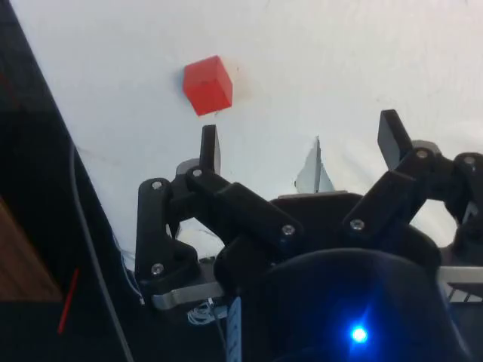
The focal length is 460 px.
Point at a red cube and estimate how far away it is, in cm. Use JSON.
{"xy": [207, 84], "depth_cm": 56.9}
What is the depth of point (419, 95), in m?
0.637
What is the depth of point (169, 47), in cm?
59.2
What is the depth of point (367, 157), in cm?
72.4
